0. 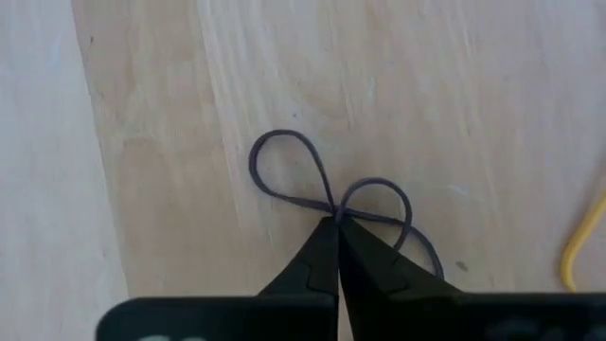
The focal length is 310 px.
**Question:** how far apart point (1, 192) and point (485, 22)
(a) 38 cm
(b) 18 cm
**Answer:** b

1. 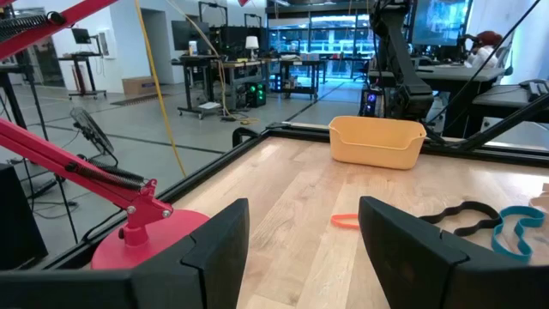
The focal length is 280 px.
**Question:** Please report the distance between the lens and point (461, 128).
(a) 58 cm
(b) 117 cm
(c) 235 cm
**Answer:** b

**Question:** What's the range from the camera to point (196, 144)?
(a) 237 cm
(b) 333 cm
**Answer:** b

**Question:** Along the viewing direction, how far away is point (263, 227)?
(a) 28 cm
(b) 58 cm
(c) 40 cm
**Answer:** c

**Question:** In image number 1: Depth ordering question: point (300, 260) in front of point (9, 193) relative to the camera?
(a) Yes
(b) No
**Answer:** a

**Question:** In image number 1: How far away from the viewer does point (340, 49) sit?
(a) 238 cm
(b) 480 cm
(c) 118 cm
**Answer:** b

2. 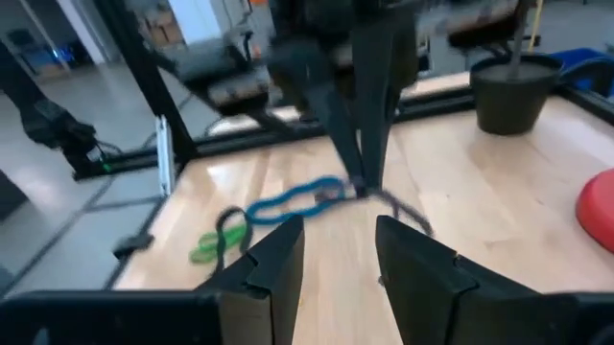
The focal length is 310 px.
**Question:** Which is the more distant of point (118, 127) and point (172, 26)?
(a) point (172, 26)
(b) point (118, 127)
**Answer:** a

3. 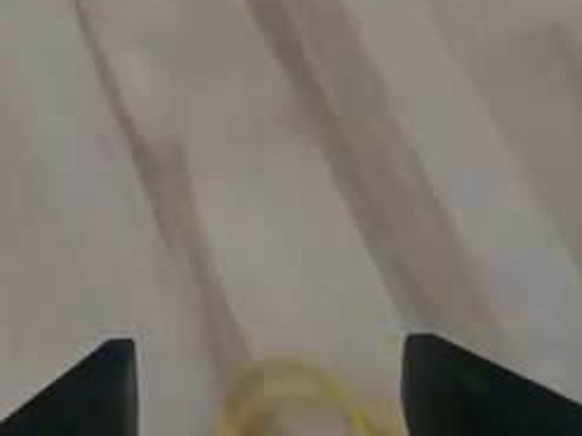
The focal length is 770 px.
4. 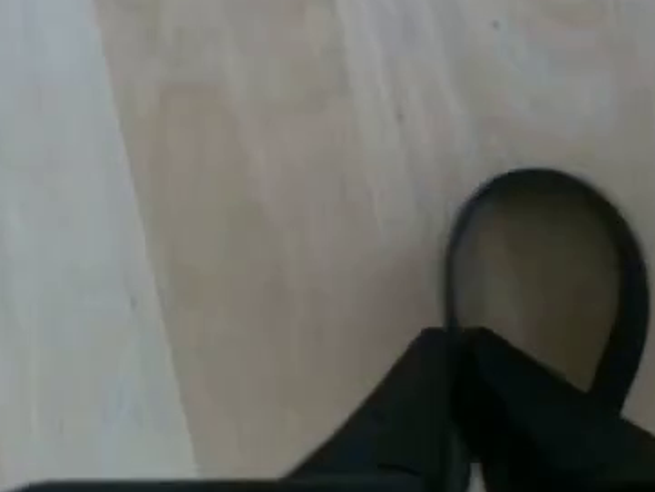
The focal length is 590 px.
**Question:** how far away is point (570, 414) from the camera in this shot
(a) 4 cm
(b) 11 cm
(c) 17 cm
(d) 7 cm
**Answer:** d

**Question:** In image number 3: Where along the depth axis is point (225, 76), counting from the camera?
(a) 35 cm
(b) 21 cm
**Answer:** b

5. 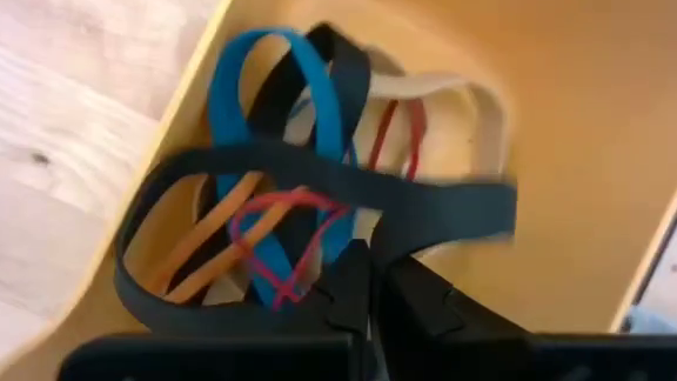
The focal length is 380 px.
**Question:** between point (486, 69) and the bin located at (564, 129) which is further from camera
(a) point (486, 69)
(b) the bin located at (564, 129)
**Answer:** a

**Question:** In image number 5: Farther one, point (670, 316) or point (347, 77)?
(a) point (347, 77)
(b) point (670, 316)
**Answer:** b

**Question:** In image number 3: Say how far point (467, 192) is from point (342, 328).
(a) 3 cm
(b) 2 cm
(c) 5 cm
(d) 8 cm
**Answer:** c

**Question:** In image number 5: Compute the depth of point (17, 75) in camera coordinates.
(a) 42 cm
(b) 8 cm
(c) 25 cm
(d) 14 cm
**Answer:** d

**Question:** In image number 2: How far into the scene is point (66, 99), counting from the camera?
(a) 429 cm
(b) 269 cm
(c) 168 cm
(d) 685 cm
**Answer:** a

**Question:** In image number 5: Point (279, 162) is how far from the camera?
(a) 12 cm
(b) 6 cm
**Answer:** a

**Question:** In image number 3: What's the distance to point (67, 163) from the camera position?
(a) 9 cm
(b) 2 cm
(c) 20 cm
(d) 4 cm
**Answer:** c

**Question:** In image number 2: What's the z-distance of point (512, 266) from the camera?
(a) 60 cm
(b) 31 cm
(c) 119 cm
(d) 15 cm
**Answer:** b

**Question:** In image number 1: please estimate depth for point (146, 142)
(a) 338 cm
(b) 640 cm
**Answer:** a

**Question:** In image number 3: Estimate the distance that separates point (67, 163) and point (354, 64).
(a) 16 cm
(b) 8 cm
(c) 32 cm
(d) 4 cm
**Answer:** b

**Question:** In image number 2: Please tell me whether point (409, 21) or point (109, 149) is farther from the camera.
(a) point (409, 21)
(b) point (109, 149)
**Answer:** b

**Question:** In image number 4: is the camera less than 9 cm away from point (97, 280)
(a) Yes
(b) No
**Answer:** b

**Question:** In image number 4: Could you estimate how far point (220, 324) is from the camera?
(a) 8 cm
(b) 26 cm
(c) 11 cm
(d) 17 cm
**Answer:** c

